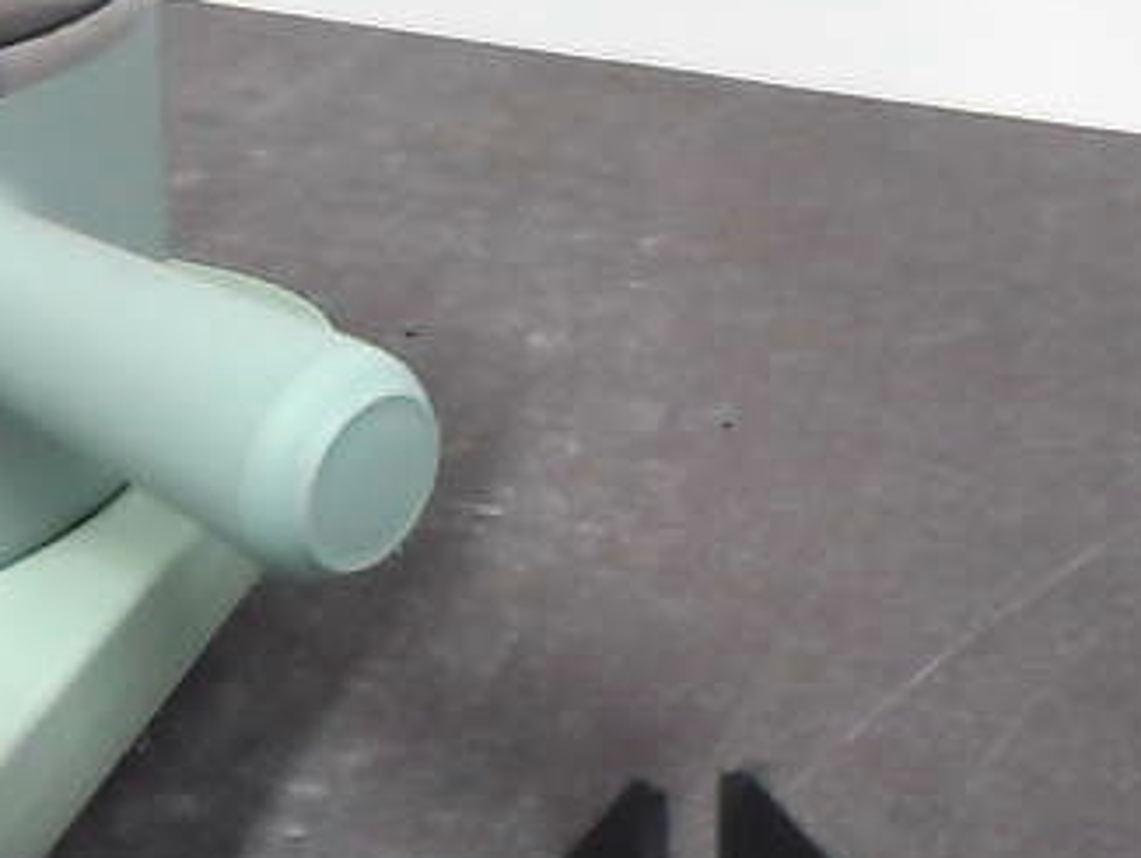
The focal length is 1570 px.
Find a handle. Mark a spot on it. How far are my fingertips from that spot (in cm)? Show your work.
Where the fingertips would meet: at (698, 832), depth ≈ 12.3 cm
Handle: at (274, 425), depth ≈ 19.3 cm
Ahead = object depth - fingertip depth = 19.3 - 12.3 = 7.0 cm
Right of the fingertips ≈ -5.1 cm
Down from the fingertips ≈ -3.3 cm
Straight-line distance = √(ahead² + right² + down²) = √(7.0² + (-5.1)² + (-3.3)²) = 9.3 cm
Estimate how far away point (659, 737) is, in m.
0.331
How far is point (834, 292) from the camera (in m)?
0.531
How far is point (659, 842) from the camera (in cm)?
11.4
